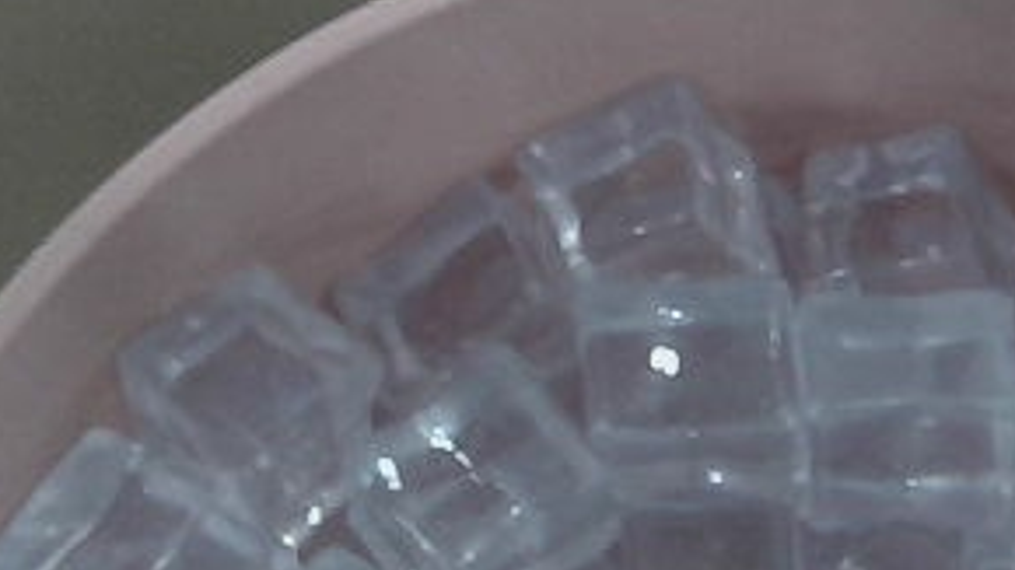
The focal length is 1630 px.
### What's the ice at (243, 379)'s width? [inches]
Just about 1.0 inches.

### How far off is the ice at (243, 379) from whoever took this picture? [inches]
I'd say 7.0 inches.

